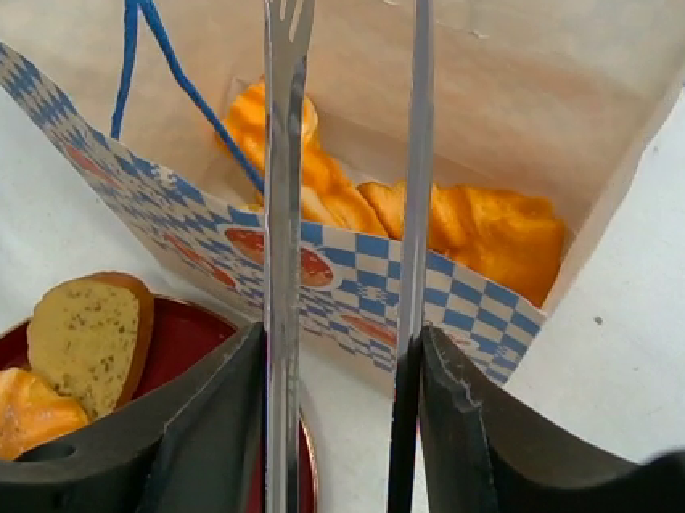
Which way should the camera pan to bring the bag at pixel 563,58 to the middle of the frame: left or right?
right
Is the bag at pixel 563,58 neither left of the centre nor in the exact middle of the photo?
yes
